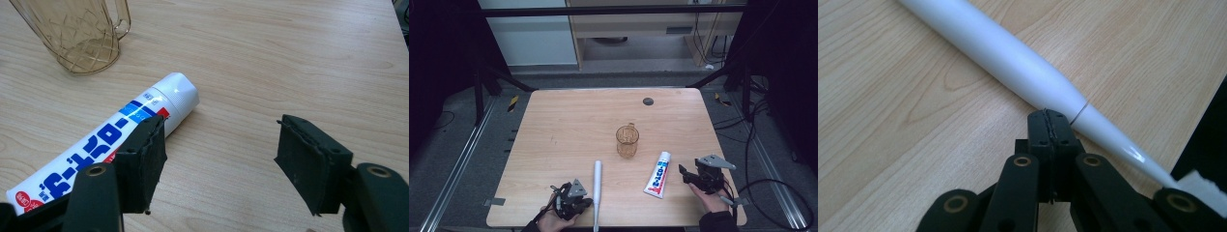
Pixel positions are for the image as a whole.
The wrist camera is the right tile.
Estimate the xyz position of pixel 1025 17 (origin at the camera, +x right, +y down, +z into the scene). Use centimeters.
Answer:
(0.1, -6.7, 14.2)

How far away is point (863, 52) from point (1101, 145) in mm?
145

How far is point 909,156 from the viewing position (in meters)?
0.109

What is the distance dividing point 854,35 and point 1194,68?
0.221 m

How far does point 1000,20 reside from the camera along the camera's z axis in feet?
0.460

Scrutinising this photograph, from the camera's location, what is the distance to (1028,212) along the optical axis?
0.167 feet

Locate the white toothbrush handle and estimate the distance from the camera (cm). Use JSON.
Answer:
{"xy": [1011, 58], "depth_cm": 11.3}

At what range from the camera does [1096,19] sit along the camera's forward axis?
0.146m

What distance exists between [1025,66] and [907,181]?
8.4 cm

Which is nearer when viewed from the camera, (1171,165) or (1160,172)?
(1160,172)

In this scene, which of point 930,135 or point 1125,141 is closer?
point 1125,141

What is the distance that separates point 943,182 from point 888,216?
29mm

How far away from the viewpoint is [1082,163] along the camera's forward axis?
0.070m

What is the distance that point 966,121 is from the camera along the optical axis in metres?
0.117

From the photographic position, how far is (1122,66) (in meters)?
0.135

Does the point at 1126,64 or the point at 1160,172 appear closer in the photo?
the point at 1160,172

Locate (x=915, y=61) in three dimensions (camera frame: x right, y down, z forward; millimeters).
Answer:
(-65, -33, 126)

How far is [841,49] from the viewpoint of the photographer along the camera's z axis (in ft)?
0.412
